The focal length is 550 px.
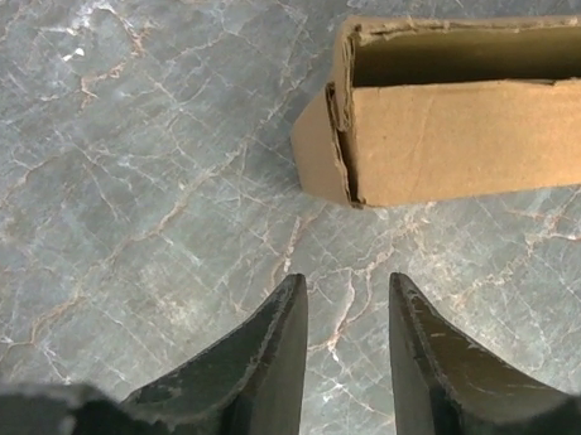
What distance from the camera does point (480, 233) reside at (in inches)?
10.61

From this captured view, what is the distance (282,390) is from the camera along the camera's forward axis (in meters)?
0.09

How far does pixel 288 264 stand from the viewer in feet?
0.87

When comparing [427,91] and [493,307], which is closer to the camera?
[427,91]

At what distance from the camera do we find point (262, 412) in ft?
0.24

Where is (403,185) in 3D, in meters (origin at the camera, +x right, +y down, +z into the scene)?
(0.028, -0.008, 0.134)

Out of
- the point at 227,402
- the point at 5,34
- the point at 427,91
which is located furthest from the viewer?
the point at 5,34

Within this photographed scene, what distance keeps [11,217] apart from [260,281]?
0.375ft

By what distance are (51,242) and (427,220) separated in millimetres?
176

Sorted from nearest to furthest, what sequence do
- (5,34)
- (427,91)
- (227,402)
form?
(227,402) → (427,91) → (5,34)

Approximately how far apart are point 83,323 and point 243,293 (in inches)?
2.87

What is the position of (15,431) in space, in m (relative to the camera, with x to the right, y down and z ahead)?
(-0.016, 0.013, 0.034)

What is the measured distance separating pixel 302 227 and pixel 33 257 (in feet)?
0.40

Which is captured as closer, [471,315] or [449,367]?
[449,367]

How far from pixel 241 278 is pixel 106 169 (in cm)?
7.9

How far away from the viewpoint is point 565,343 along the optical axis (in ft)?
0.90

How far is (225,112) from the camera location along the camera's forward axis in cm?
26.2

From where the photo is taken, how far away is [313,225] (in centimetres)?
26.5

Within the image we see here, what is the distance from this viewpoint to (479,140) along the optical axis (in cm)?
13.2

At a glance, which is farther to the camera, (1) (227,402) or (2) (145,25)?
(2) (145,25)

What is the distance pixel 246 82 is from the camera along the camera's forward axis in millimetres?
262

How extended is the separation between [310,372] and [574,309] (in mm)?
143

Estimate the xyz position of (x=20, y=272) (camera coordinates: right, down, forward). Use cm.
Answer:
(-12.0, 2.5, 25.9)
